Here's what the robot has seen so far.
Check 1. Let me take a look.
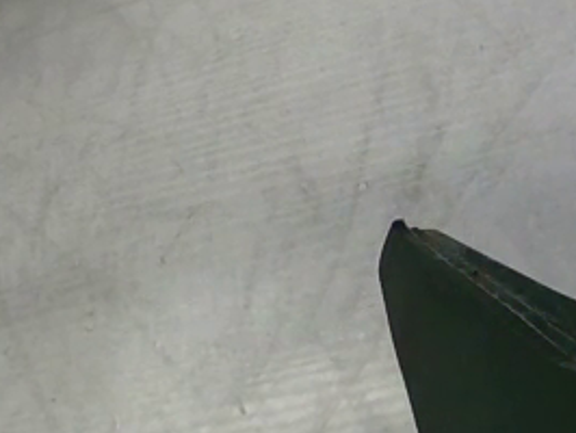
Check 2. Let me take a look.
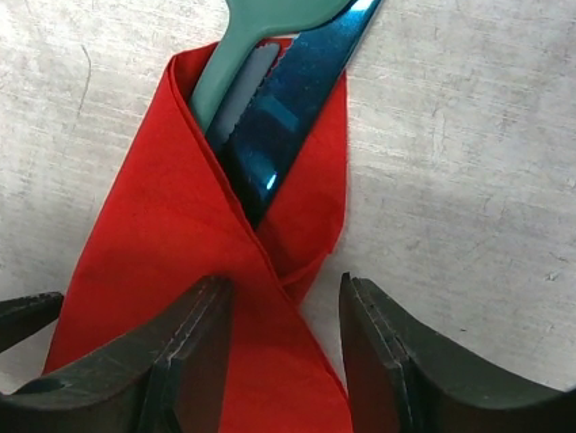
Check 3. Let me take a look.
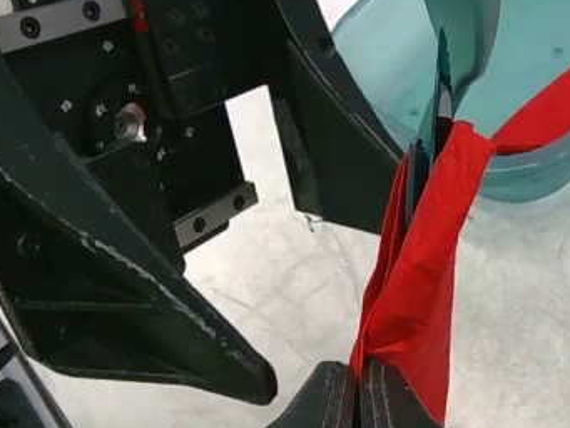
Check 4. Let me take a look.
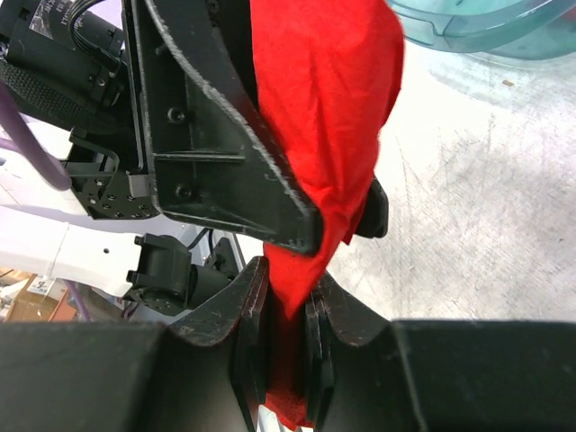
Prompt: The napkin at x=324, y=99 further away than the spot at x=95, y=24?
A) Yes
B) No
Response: B

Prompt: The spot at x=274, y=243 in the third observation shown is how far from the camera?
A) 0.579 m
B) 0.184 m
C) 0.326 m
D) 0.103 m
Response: A

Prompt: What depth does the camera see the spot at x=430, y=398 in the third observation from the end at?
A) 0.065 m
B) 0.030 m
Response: A

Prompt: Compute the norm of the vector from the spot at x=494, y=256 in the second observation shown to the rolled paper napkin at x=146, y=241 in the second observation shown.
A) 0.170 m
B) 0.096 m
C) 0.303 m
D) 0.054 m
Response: B

